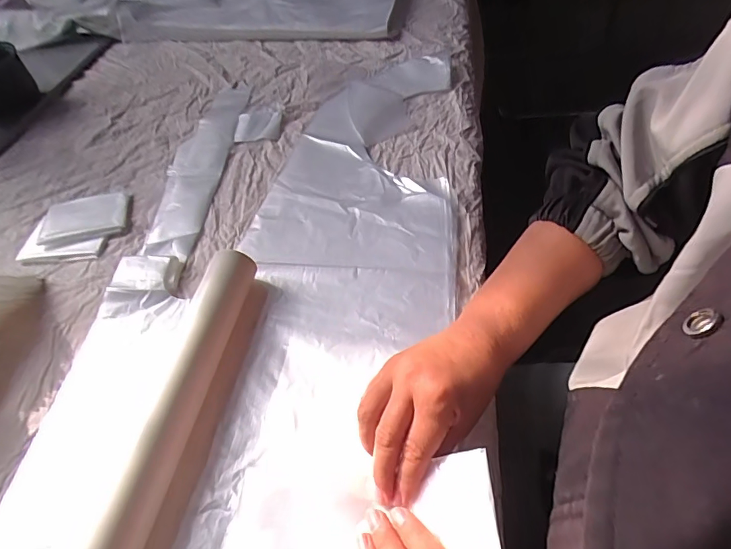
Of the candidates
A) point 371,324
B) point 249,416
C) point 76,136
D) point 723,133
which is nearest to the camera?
point 723,133

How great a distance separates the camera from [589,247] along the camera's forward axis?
1.081ft

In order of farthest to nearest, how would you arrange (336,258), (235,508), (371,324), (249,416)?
(336,258) > (371,324) > (249,416) > (235,508)

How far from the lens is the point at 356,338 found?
0.370 metres

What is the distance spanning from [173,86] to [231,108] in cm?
13.9

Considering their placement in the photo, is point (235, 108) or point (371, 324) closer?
point (371, 324)

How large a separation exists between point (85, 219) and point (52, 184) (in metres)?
0.101

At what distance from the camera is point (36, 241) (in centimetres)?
46.1

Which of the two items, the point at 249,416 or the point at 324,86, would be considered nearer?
the point at 249,416

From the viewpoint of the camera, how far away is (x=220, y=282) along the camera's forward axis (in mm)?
355

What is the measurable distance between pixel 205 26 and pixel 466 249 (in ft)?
2.032

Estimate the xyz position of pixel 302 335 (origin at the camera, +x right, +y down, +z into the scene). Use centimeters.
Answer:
(-5.3, 5.1, 37.4)

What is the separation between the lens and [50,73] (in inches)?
31.37

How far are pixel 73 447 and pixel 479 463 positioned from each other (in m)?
0.294

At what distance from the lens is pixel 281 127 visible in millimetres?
564

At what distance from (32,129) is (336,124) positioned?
418 mm

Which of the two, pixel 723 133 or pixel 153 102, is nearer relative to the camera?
pixel 723 133

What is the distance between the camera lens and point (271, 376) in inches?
13.87

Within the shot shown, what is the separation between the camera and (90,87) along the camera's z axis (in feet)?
2.203

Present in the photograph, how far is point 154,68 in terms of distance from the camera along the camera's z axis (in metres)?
0.691

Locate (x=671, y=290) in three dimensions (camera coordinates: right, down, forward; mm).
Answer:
(163, 9, 237)

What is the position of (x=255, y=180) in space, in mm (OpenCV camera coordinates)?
(-125, -107, 504)

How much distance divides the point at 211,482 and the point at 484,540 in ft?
0.597
